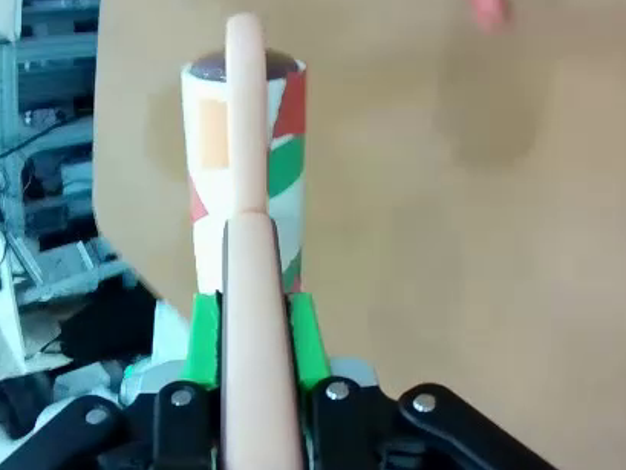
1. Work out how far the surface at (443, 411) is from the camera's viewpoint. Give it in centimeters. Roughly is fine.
11
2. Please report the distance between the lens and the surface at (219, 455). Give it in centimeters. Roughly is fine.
10
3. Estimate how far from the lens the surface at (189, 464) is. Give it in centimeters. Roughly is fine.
9
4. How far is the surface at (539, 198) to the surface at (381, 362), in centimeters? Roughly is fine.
17
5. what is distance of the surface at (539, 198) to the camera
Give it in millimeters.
278
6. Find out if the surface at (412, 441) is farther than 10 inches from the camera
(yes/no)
no
